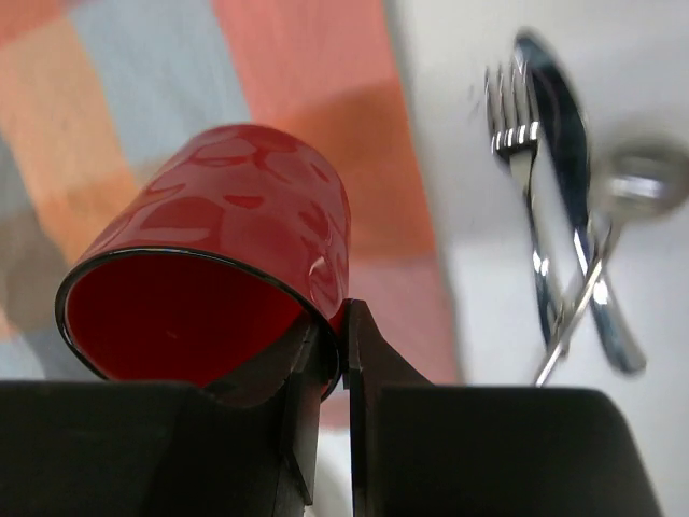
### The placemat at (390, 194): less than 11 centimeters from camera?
no

